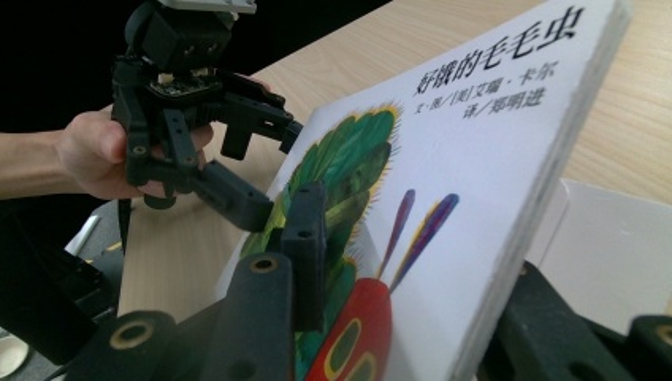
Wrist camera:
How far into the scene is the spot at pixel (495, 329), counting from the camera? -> 0.06 metres
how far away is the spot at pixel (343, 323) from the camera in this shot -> 0.08 metres
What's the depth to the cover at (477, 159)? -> 0.07 metres
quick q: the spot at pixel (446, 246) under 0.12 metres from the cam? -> Yes
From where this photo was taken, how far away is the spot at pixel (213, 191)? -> 0.17 metres
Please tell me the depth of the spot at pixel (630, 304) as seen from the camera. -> 0.14 metres
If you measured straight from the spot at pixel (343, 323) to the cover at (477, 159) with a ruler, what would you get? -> 0.05 metres
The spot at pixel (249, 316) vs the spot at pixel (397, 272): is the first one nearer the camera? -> Yes
